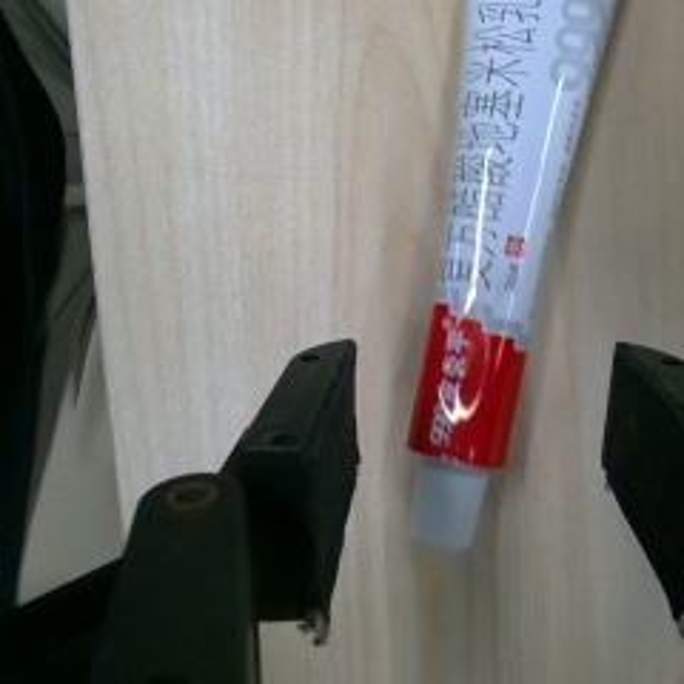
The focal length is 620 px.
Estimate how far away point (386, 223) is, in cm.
13.6
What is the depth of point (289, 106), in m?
0.13
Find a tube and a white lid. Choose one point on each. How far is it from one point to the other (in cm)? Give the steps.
Tube: at (534, 38), depth ≈ 12.3 cm
White lid: at (448, 483), depth ≈ 12.0 cm
Offset across the image ≈ 9.0 cm
Depth offset = 12.3 − 12.0 = 0.3 cm
Total distance = √(offset across the image² + depth offset²) = √(9.0² + 0.3²) = 9.0 cm
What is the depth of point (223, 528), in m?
0.06
